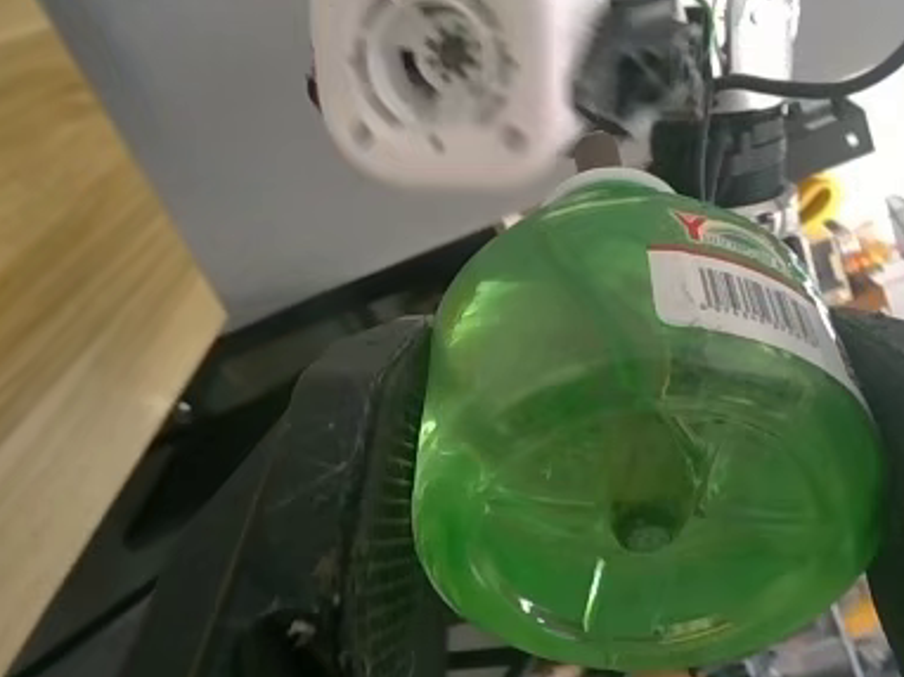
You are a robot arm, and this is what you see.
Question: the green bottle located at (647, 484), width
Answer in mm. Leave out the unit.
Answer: 41

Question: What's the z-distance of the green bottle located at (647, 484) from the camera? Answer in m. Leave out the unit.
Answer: 0.084

